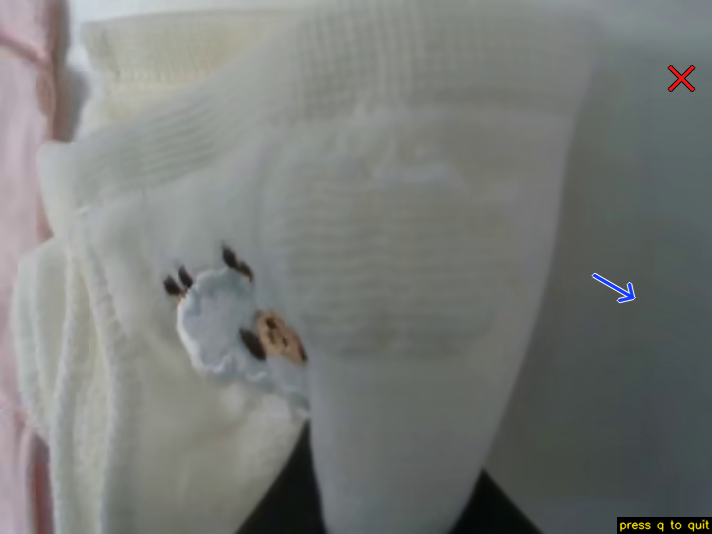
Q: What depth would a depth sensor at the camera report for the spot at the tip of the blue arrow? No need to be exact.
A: The spot at the tip of the blue arrow sits about 12cm away.
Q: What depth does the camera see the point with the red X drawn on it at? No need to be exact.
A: 11cm.
